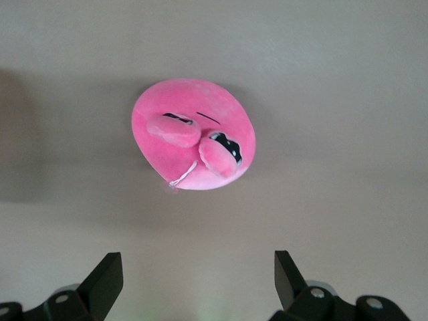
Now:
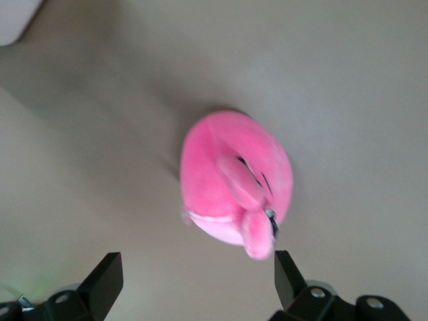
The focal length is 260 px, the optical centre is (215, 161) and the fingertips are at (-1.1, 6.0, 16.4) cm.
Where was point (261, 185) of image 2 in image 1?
[192, 121]
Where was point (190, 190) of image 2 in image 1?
[158, 167]
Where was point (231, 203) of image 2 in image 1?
[184, 152]
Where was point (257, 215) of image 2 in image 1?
[203, 144]
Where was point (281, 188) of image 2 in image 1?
[228, 113]
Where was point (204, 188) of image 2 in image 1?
[162, 157]
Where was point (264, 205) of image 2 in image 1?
[205, 133]
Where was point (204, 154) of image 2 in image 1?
[144, 133]
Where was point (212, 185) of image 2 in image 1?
[164, 150]
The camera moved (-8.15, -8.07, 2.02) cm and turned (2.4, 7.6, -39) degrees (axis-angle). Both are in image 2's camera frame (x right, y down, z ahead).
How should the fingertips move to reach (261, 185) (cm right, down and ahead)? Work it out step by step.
In image 1: (192, 121)
Lens distortion: small
With the camera's turn undone = (192, 121) rotated by (-2.4, -7.6, 39) degrees = (187, 114)
Parallax in x = 187 - 261 = -74 px
Pixels from centre = 187 - 215 = -28 px
Depth = (focal length * move right - pixels from centre * move ahead) / parallax = (260 * (-8.15) - (-28) * 2.02) / (-74) = (-2119 - (-56.56)) / (-74) = -2062.44 / (-74) = 27.9 cm
Right of the camera = (x - centre x) * depth / focal length = (261 - 215) * 27.9 / 260 = 4.9 cm
Down from the camera = (y - centre y) * depth / focal length = (185 - 161) * 27.9 / 260 = 2.6 cm
Offset = (right, down, depth) - fingertips = (4.9, 2.6, 27.9) - (-1.1, 6.0, 16.4) = (6.0, -3.4, 11.5) cm
Between the fingers? no
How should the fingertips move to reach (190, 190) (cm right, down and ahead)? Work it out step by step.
In image 1: (158, 167)
Lens distortion: small
With the camera's turn undone = (158, 167) rotated by (-2.4, -7.6, 39) degrees = (129, 127)
Parallax in y = 127 - 190 = -63 px
Pixels from centre = 127 - 161 = -34 px
Depth = (focal length * move down - pixels from centre * move ahead) / parallax = (260 * (-8.07) - (-34) * 2.02) / (-63) = (-2098.2 - (-68.68)) / (-63) = -2029.52 / (-63) = 32.2 cm
Right of the camera = (x - centre x) * depth / focal length = (190 - 215) * 32.2 / 260 = -3.1 cm
Down from the camera = (y - centre y) * depth / focal length = (190 - 161) * 32.2 / 260 = 3.6 cm
Offset = (right, down, depth) - fingertips = (-3.1, 3.6, 32.2) - (-1.1, 6.0, 16.4) = (-2.0, -2.4, 15.8) cm
Between the fingers? no
